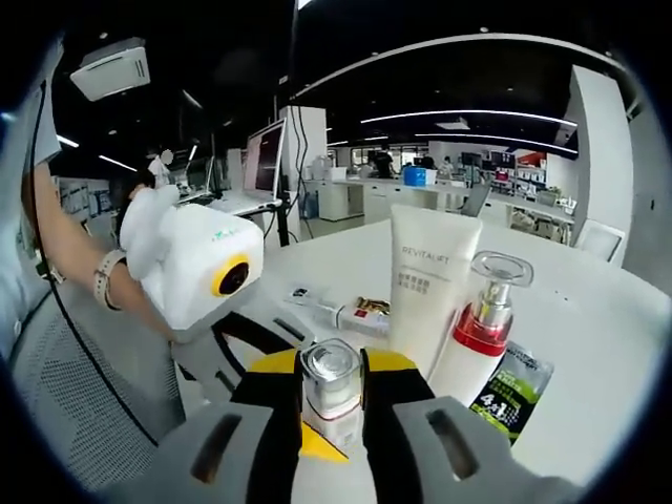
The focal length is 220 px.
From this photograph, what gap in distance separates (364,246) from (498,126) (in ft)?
19.04

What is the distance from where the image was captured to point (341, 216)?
12.553 ft

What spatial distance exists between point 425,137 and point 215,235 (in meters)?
6.02

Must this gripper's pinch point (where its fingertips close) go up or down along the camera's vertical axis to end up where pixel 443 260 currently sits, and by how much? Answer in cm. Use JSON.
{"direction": "up", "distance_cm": 5.0}

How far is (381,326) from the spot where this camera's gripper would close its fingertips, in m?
0.15

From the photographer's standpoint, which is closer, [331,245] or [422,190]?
[331,245]

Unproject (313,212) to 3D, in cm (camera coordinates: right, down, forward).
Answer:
(-37.3, -72.5, 403.3)

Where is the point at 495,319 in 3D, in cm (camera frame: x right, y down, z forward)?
(8.9, 3.8, 9.4)

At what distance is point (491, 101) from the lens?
260.3 centimetres

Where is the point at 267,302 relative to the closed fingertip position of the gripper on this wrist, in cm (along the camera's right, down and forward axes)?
(-6.2, -1.6, 3.3)

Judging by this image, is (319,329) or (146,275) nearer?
(146,275)

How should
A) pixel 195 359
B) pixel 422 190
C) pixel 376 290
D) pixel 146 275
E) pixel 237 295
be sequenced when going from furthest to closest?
pixel 422 190, pixel 376 290, pixel 237 295, pixel 195 359, pixel 146 275

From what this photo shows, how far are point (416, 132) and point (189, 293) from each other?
598.4cm

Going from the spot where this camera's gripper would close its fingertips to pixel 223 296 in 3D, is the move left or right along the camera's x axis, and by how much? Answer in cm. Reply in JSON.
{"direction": "left", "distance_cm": 7.2}

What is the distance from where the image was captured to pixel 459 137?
445.2cm

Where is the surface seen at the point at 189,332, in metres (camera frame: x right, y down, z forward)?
(-0.080, 0.045, 0.099)

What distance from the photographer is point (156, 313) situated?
88 millimetres

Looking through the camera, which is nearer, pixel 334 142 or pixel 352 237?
pixel 352 237

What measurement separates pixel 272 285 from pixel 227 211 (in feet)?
0.89

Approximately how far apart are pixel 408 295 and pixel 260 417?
11.5 centimetres

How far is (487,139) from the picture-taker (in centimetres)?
397.9

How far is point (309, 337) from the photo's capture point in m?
0.16

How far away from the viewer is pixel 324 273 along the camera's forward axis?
1.537ft

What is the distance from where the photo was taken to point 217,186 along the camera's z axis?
4.629 ft

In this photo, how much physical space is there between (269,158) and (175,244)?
23.92 inches

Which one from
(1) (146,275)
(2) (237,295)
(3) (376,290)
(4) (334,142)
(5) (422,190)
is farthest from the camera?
(4) (334,142)

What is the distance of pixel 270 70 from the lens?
396mm
